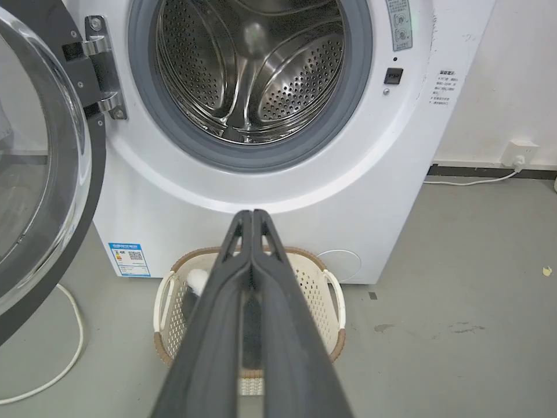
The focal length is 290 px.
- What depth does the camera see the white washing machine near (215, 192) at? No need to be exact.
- About 52 centimeters.
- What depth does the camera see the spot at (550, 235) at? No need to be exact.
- About 90 centimeters.
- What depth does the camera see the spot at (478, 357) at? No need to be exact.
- About 59 centimeters.
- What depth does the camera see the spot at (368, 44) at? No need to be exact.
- About 38 centimeters.
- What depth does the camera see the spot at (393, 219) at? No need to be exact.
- About 55 centimeters.
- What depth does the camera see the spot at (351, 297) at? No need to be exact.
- About 68 centimeters.
